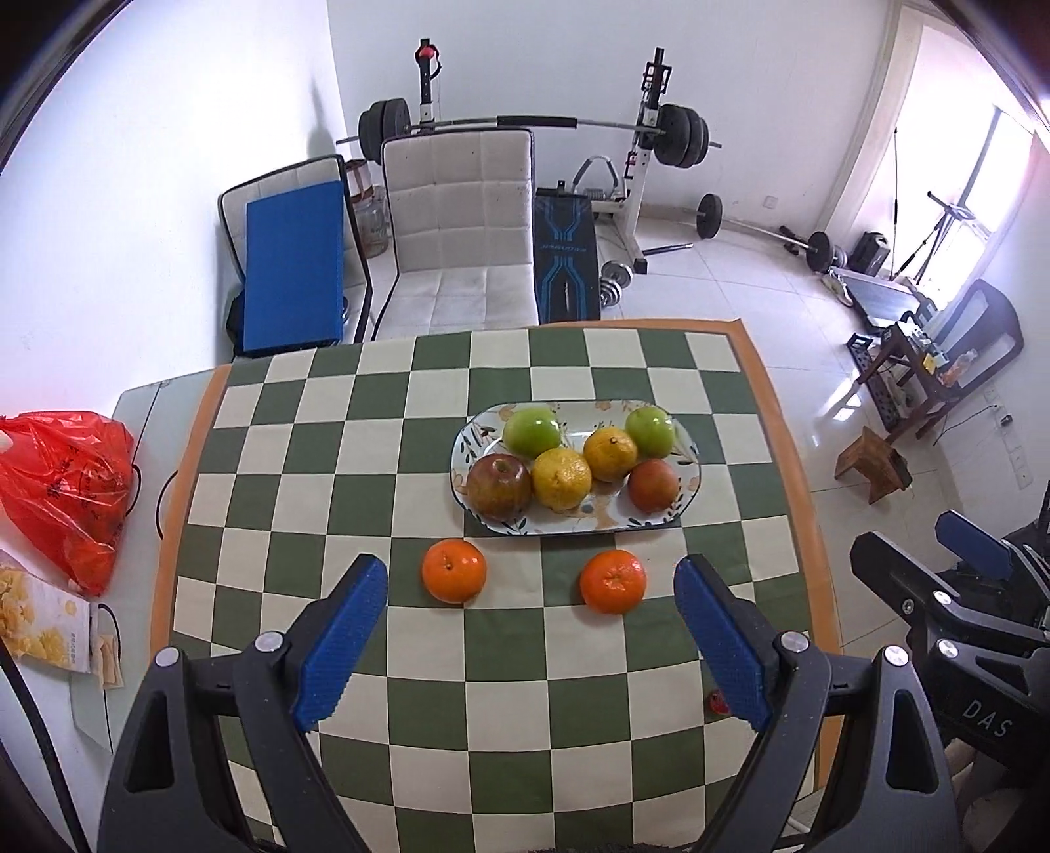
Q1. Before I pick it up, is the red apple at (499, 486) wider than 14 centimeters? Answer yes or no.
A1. no

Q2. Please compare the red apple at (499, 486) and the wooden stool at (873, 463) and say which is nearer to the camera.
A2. The red apple is nearer.

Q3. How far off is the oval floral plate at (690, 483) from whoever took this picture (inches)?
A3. Around 16.6 inches.

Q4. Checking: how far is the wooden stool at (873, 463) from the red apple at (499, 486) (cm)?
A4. Roughly 148.7 centimeters.

